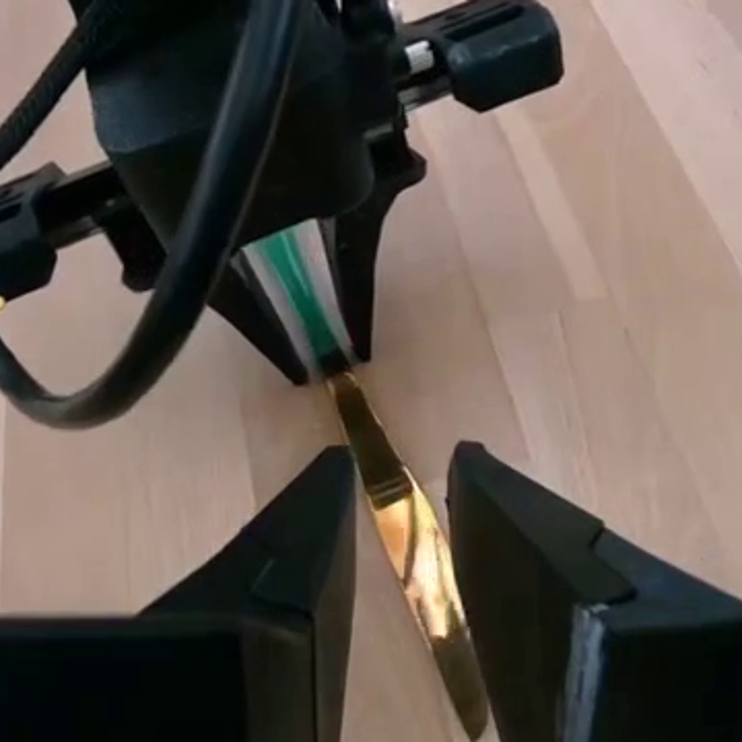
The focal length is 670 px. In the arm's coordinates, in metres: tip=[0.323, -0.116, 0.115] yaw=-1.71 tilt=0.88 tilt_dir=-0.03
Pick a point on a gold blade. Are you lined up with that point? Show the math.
Gold blade: pixel (413, 538)
Going straight down, the gripper lands at: (421, 611)
Error right in the picture: about -0.002 m
Error up in the picture: about 0.023 m
Picture right, in the arm's axes = (cos(yaw), sin(yaw)) = (cos(-1.71), sin(-1.71)) = (-0.139, -0.990)
Picture up, in the arm's axes = (-sin(yaw), cos(yaw)) = (0.990, -0.139)
Move = error right * picture right + error up * picture up = -0.002 * (-0.139, -0.990) + 0.023 * (0.990, -0.139) = (0.023, -0.001) m
Goal = tip + move = (0.323, -0.116) + (0.023, -0.001) = (0.346, -0.117) m
Distance to move = sqrt(0.023^2 + (-0.001)^2) = 0.023 m
Lined up (within 0.02 m)? 0.023 >= 0.02, so no
